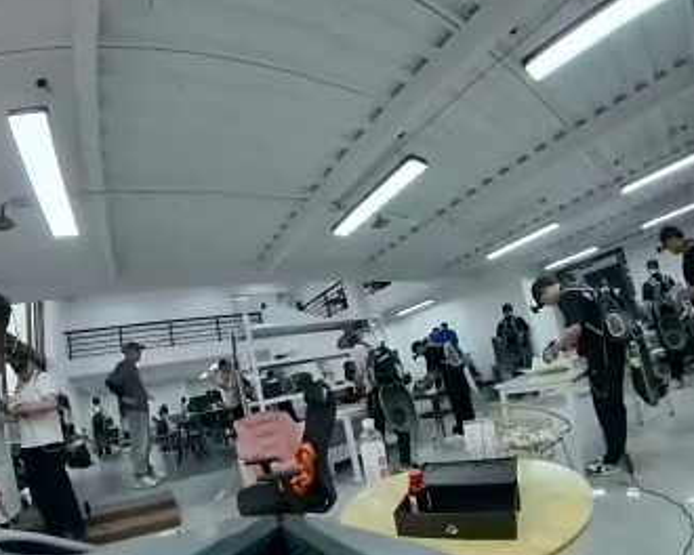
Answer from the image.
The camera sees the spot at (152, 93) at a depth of 1.7 meters.
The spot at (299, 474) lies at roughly 1.4 meters from the camera.
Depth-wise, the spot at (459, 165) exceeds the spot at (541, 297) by 1.0 meters.
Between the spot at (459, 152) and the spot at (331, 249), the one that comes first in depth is the spot at (459, 152).
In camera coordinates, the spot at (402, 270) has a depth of 5.5 meters.
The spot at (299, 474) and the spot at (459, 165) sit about 3.3 meters from each other.
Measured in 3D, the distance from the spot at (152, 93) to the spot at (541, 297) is 3.0 meters.
